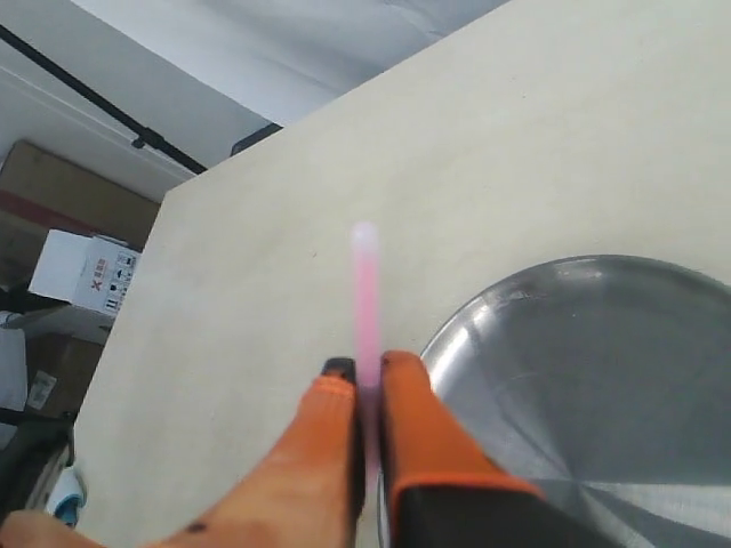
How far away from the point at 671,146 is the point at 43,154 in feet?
6.28

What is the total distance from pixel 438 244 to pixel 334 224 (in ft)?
0.52

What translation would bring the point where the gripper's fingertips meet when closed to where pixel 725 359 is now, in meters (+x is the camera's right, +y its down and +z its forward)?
(0.184, 0.022, 0.171)

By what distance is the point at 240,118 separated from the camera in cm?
128.4

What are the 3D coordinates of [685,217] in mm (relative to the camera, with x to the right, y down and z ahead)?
(196, -20, 345)

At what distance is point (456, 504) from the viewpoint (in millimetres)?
68

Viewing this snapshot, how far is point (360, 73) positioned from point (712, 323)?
621 millimetres

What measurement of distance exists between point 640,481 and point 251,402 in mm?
372

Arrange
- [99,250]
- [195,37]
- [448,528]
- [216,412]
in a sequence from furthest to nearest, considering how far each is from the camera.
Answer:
[99,250]
[195,37]
[216,412]
[448,528]

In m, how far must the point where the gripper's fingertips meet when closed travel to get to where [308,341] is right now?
0.43

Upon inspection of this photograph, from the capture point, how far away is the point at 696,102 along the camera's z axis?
375mm

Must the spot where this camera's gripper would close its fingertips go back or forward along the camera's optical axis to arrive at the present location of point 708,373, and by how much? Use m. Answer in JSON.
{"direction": "forward", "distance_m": 0.175}

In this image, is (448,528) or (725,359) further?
(725,359)

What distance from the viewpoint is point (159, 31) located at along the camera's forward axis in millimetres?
763

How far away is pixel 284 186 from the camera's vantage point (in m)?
0.72

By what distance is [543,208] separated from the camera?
422 mm

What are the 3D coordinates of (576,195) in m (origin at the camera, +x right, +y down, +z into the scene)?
(0.153, -0.039, 0.407)

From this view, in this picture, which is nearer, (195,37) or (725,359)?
(725,359)

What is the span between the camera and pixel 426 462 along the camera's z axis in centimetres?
7.8

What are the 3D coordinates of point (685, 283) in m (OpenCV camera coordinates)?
(0.177, 0.019, 0.312)

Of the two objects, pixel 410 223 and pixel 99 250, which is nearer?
pixel 410 223

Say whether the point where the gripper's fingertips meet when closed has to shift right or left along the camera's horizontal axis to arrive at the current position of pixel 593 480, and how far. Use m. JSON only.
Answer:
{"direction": "right", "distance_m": 0.125}

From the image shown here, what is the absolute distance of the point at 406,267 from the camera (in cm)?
49.6

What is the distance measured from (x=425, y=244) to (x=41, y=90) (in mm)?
1441

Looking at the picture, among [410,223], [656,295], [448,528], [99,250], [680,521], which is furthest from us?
[99,250]

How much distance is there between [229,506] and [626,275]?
32.5cm

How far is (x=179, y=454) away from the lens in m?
0.61
